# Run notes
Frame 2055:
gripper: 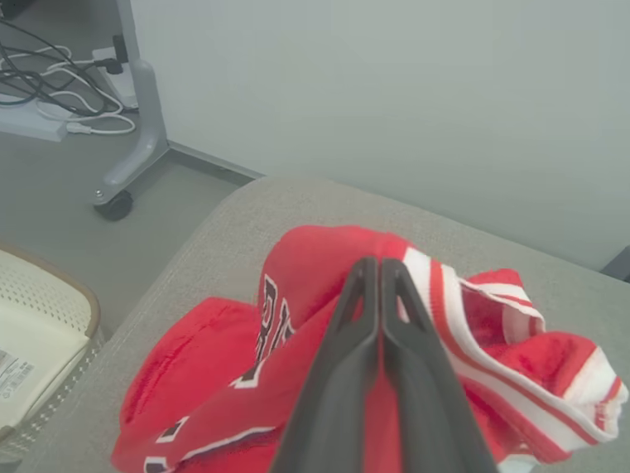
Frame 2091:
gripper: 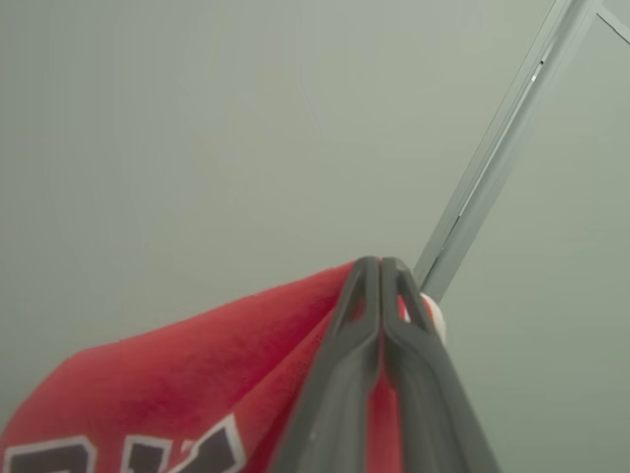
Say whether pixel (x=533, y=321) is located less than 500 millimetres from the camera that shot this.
nope
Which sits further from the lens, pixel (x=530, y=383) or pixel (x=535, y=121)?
pixel (x=530, y=383)
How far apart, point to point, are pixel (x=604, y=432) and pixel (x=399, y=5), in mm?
about 960 millimetres
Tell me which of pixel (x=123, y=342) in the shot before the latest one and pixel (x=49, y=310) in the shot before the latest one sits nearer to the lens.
pixel (x=123, y=342) in the shot before the latest one
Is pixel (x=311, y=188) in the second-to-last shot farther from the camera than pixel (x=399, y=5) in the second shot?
nope
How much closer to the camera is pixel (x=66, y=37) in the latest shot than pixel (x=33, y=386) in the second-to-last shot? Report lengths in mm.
127 millimetres
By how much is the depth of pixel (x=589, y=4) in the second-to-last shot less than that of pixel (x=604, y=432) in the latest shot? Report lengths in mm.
364 millimetres
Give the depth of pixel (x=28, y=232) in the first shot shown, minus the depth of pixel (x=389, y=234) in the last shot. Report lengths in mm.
205 millimetres
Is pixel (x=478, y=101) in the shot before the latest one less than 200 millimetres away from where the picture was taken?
nope
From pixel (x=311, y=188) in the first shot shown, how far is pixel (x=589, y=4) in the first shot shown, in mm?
about 399 millimetres
